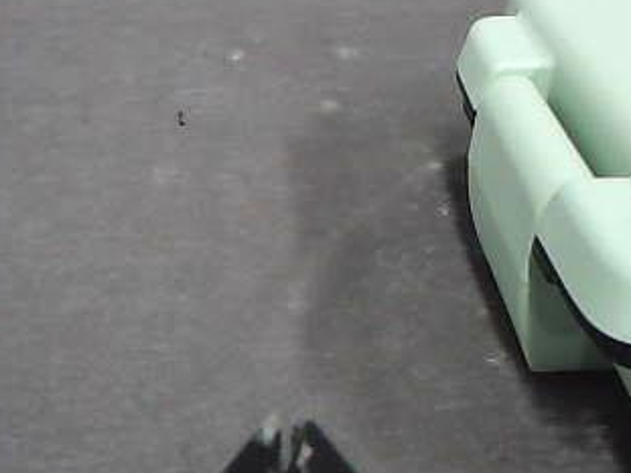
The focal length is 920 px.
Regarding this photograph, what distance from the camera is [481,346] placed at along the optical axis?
31.9 cm

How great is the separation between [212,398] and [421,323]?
0.267ft

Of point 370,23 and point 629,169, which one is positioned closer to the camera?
point 629,169

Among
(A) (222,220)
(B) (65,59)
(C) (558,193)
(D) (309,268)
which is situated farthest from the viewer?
(B) (65,59)

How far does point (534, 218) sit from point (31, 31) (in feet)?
1.27

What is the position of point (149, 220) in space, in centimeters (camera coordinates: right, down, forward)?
(-6.9, -0.7, 38.2)

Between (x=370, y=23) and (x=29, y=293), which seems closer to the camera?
(x=29, y=293)

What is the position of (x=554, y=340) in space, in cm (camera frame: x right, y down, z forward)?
(7.5, 3.2, 29.1)

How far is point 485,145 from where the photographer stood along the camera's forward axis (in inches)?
12.84

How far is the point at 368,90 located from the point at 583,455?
26.2 centimetres

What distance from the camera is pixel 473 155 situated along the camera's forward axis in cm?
34.6

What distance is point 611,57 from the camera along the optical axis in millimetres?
306

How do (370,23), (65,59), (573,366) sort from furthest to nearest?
(370,23) → (65,59) → (573,366)

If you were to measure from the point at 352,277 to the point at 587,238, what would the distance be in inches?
4.94

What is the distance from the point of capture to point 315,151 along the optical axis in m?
0.43

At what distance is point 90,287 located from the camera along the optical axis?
344mm

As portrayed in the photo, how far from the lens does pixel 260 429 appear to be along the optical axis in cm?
28.5

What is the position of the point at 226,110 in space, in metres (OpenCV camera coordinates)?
(-0.046, -0.064, 0.469)

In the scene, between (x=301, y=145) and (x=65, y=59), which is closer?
(x=301, y=145)

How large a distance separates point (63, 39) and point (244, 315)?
11.35 inches

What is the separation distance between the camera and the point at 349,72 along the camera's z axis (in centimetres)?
50.9

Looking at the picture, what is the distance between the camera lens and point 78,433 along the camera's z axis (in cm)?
28.3

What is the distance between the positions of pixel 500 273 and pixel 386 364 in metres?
0.05
